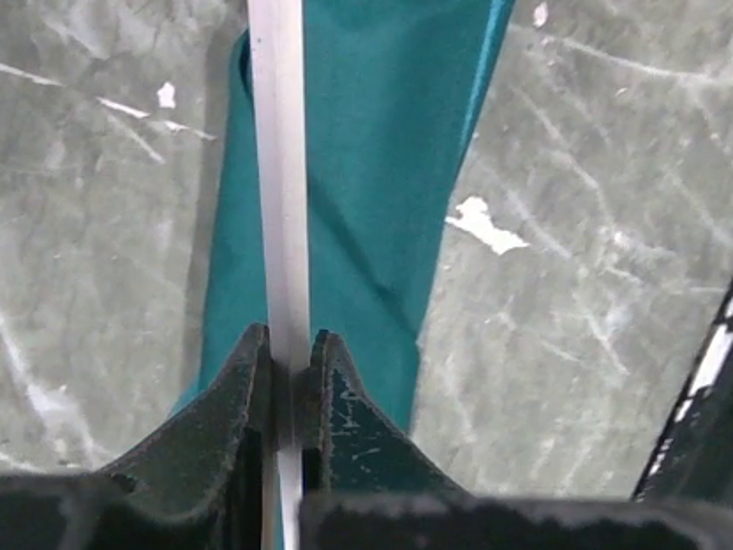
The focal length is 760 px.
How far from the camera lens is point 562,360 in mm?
333

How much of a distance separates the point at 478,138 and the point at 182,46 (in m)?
0.12

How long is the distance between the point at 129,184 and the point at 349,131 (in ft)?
0.26

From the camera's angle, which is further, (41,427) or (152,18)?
(41,427)

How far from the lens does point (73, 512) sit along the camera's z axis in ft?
0.11

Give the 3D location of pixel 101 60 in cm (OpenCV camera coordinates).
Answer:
(-9.0, -7.2, 25.1)

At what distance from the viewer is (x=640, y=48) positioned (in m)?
0.30

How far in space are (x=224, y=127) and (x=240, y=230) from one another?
40 mm

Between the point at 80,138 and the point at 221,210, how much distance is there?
5.5 centimetres

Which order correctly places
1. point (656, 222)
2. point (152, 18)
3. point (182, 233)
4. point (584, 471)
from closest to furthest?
1. point (152, 18)
2. point (182, 233)
3. point (656, 222)
4. point (584, 471)

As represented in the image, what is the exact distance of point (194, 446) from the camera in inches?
3.43

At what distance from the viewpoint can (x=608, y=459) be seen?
354 millimetres

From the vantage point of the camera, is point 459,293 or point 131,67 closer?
point 131,67

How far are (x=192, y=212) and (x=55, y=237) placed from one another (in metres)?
0.05

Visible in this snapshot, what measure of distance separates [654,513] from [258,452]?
0.193 ft

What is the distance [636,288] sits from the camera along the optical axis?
0.33m

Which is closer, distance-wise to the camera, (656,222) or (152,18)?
(152,18)

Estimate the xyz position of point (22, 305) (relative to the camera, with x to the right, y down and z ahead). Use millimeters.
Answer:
(-123, 11, 267)

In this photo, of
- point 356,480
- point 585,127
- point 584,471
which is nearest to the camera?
point 356,480

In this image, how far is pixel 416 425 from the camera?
0.32 m

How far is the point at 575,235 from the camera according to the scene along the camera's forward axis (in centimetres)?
31.7

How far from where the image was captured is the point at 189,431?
9.2cm

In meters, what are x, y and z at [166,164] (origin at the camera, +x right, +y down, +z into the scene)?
(-0.071, -0.039, 0.266)
